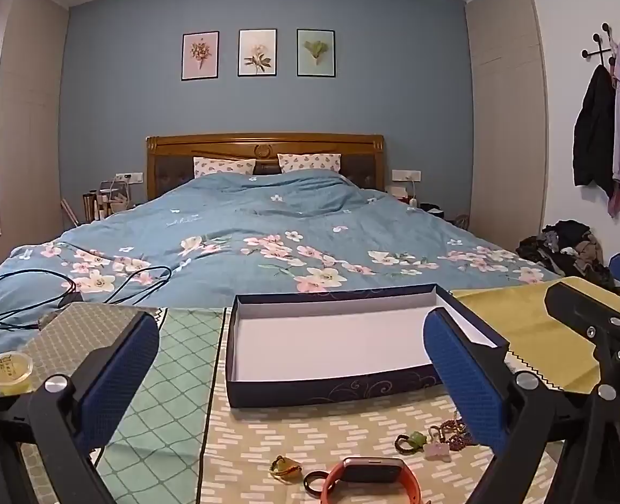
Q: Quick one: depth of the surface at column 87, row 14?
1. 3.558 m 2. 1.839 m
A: 2
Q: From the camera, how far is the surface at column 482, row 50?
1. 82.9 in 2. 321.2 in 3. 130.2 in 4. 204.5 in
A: 1
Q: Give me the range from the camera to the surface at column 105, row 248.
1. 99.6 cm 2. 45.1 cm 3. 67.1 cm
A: 1
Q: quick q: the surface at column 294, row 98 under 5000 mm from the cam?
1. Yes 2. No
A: 1
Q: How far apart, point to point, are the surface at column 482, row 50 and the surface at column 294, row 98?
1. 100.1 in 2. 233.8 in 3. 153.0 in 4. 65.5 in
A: 4
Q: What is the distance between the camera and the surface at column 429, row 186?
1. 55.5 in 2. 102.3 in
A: 2
